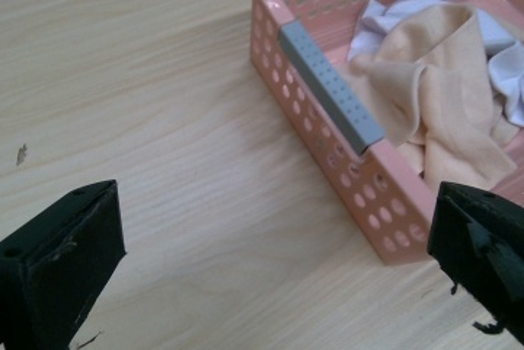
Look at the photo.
(1) If you guide a person sharing the camera's view toward the grey handle strip by clock directions, with 12 straight ahead, is it closer to 3 o'clock or 9 o'clock?
(A) 3 o'clock
(B) 9 o'clock
Solution: (A)
(2) Compared with panning left, does panning the camera right carry less or more chance of the grey handle strip blocking the middle of the view?
(A) more
(B) less
Solution: (A)
